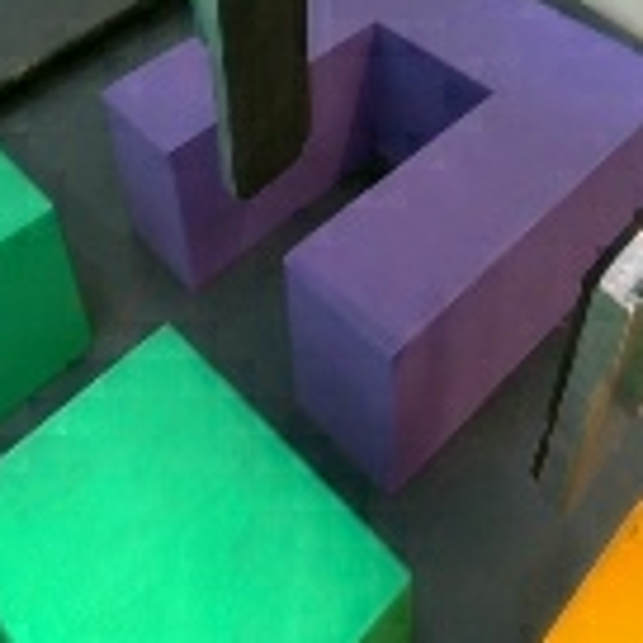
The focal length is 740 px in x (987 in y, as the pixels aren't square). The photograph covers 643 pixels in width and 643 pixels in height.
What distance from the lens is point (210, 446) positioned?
11.9 centimetres

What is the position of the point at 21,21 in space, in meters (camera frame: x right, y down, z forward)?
(-0.094, -0.070, 0.246)

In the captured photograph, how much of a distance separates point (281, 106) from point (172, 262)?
1.77 inches

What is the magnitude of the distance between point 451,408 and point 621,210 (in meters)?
0.060

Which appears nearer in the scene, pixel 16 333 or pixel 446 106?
pixel 16 333

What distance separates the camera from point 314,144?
0.201m

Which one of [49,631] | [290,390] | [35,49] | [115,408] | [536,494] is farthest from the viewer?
[35,49]

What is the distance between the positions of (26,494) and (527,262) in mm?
99

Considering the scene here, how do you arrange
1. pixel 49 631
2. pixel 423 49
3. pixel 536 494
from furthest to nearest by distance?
pixel 423 49, pixel 536 494, pixel 49 631

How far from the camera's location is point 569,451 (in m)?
0.124

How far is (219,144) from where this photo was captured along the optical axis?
0.167 m

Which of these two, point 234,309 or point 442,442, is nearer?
point 442,442

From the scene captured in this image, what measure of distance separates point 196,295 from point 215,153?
0.027 metres

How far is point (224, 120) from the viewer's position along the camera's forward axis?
16.1cm

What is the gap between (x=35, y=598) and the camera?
0.346 ft

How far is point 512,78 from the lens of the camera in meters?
0.179

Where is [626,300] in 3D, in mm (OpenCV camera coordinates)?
(44, -2, 106)

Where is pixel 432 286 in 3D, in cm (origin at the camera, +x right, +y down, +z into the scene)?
(2.1, -0.5, 13.8)

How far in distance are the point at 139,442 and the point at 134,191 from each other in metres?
0.083

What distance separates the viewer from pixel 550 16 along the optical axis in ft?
0.638

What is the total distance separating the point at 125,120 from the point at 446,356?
0.089 m

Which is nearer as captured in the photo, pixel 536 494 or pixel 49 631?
pixel 49 631

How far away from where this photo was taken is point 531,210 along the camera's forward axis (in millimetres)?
150
